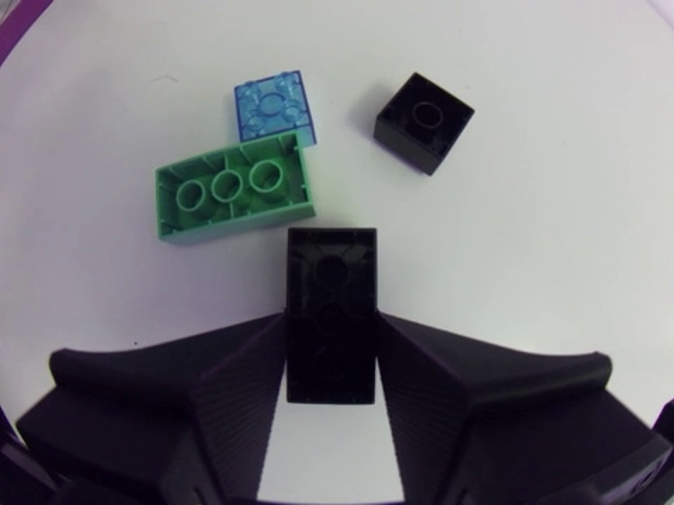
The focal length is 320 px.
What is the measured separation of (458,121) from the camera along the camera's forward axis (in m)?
0.119

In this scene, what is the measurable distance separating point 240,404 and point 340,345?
52 millimetres

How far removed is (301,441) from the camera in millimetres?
124

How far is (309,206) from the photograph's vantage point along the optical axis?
11.5 cm

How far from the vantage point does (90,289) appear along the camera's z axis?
5.26 inches

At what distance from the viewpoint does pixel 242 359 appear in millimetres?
62

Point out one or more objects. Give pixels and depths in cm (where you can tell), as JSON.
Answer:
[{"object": "long black brick", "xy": [330, 281], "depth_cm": 11.0}, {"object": "clear blue brick", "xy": [274, 108]}, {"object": "small black brick", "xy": [423, 122], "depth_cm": 12.2}, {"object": "green brick", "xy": [229, 197], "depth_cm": 12.1}]

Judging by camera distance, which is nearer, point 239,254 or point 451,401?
point 451,401

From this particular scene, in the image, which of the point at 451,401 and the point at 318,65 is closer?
the point at 451,401

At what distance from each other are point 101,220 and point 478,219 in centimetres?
19.0

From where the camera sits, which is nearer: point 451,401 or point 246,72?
point 451,401

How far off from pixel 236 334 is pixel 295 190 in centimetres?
6.6

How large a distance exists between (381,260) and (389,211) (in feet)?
0.071

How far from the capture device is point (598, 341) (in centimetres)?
12.6

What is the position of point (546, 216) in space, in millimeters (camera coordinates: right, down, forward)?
(105, -17, 134)

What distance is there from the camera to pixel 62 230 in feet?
0.452

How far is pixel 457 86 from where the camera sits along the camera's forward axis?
143mm

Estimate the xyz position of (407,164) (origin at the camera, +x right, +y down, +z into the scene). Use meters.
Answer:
(0.032, -0.039, 0.138)
